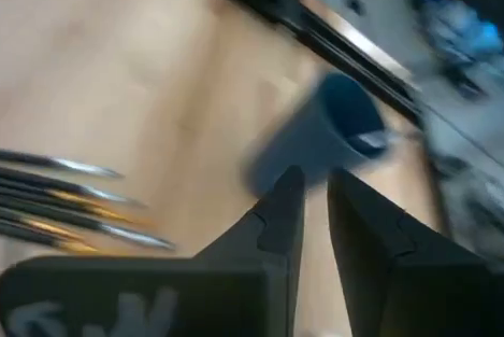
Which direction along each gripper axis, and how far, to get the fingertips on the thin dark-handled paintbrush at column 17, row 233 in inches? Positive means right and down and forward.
[-6.7, +2.5, +3.0]
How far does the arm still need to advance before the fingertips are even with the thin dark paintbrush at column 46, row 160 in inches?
4.6
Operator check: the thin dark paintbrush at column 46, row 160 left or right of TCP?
left
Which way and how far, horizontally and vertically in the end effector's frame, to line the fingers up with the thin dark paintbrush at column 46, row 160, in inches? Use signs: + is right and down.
[-6.9, +1.4]
